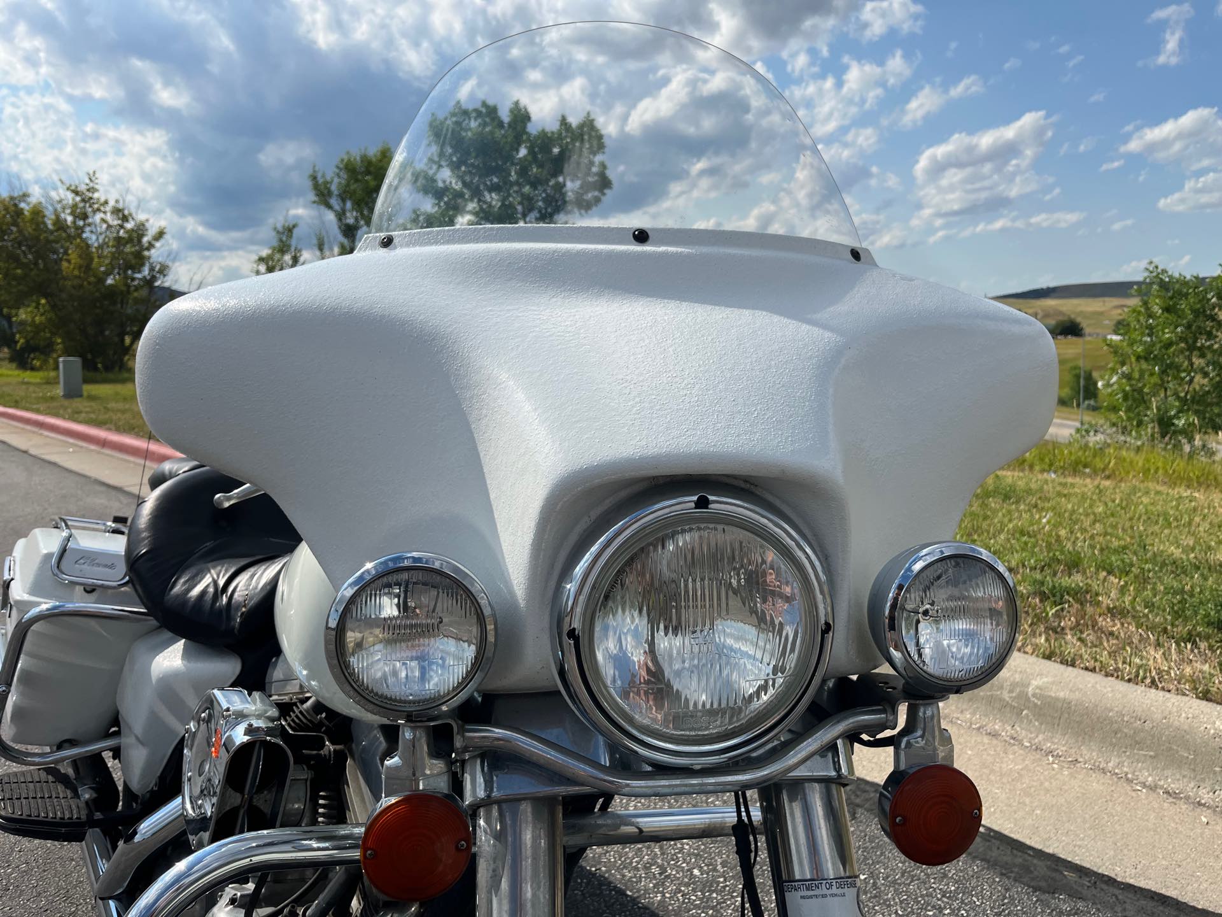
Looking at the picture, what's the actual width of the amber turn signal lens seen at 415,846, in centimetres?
8.0 cm
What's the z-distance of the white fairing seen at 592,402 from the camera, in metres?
About 1.143 m.
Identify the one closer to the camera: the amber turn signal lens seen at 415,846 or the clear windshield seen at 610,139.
The amber turn signal lens sits closer.
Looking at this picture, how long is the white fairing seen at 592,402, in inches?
My estimate is 29.1 in.
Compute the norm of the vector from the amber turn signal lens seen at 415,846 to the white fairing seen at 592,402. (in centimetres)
Around 36.3 cm.
